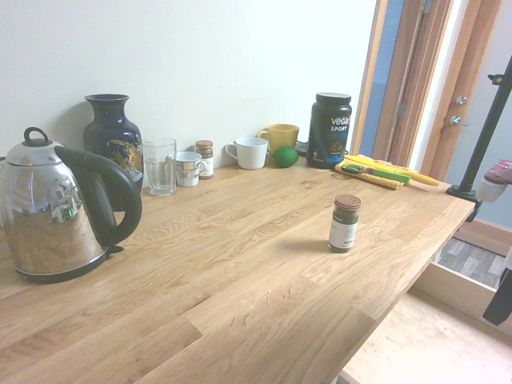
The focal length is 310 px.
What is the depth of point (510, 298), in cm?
35.7
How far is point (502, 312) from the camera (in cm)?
37.0
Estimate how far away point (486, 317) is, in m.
0.39
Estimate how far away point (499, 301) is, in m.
0.37
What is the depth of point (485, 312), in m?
0.39
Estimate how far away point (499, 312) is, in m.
0.37
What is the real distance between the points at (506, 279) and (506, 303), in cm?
3.4
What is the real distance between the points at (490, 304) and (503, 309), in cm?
1.3
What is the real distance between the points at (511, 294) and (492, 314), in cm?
4.2
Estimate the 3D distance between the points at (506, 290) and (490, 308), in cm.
3.7
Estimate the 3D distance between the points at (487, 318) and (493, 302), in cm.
2.9
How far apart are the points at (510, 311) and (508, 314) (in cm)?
0.5
